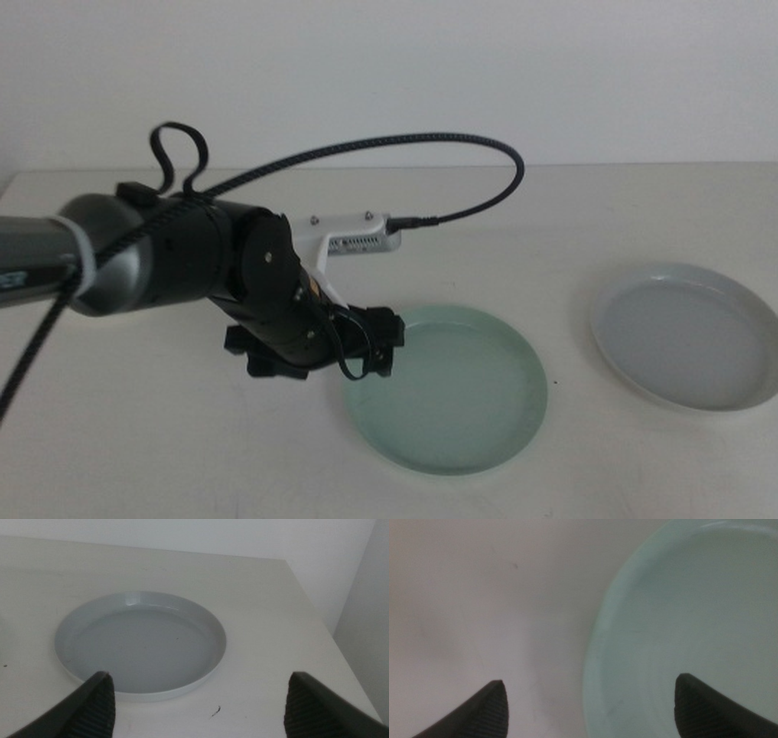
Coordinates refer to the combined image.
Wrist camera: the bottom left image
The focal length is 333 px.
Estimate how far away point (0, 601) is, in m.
0.445
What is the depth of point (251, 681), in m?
0.355
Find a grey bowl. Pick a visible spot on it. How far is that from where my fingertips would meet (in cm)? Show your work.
Where the fingertips would meet: at (204, 693), depth ≈ 11.9 cm
Grey bowl: at (140, 642), depth ≈ 39.4 cm
Forward = object depth − fingertip depth = 39.4 − 11.9 = 27.5 cm
Right of the fingertips ≈ -6.0 cm
Down from the fingertips ≈ 1.3 cm
Straight-line distance = √(forward² + right² + down²) = √(27.5² + (-6.0)² + 1.3²) = 28.2 cm
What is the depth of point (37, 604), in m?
0.446
